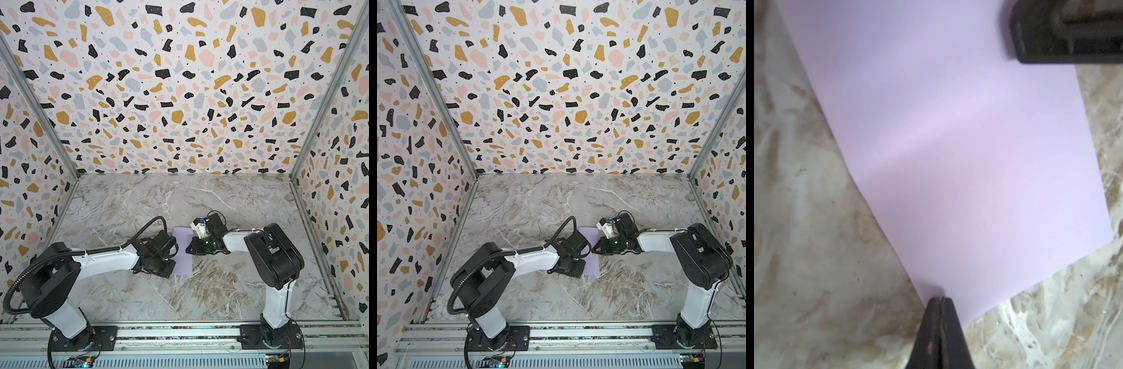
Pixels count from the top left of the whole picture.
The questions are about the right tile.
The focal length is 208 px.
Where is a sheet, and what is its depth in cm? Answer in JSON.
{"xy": [955, 144], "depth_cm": 8.4}
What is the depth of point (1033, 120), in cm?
8.8
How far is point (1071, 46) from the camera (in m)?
0.066
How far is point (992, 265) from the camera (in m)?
0.099
